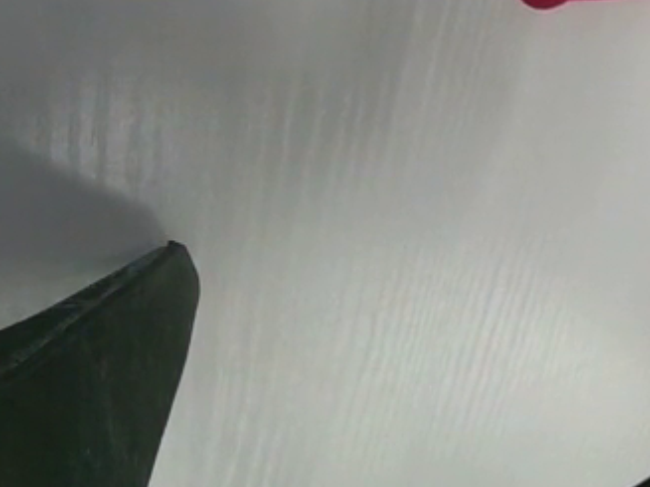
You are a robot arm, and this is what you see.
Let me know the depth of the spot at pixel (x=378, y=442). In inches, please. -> 9.0 in
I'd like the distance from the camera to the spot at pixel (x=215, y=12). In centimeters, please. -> 14.0 cm
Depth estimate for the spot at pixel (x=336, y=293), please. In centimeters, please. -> 19.0 cm
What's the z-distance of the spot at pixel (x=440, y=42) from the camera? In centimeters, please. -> 17.0 cm
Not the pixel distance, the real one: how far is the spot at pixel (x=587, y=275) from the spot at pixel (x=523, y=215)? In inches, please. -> 1.8 in
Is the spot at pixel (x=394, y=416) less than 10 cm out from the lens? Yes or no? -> no
